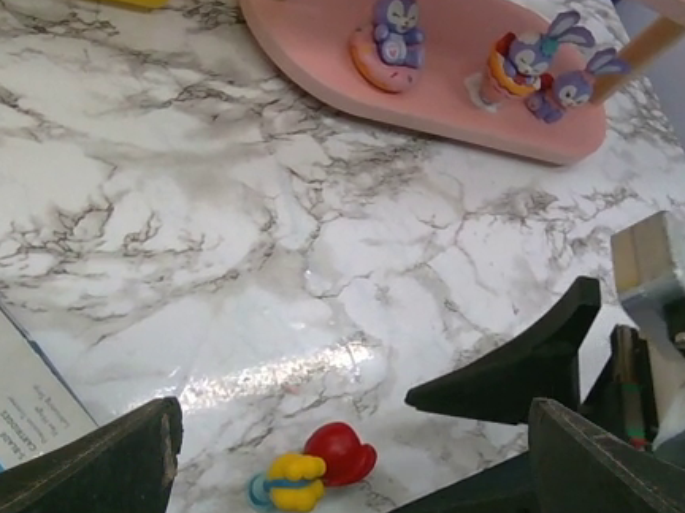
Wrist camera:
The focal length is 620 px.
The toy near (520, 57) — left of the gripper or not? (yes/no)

No

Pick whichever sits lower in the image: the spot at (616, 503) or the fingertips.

The spot at (616, 503)

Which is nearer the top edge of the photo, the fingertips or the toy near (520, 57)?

The toy near (520, 57)

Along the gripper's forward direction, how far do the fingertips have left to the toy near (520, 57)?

40.0 cm

